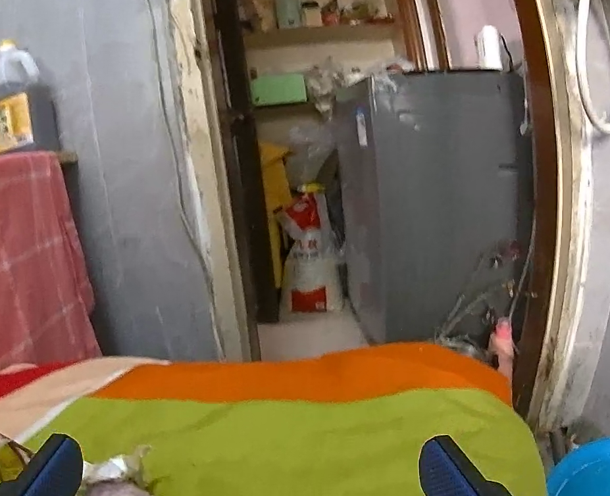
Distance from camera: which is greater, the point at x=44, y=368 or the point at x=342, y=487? point at x=44, y=368
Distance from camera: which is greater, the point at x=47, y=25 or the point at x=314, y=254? point at x=314, y=254
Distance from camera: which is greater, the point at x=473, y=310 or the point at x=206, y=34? point at x=473, y=310
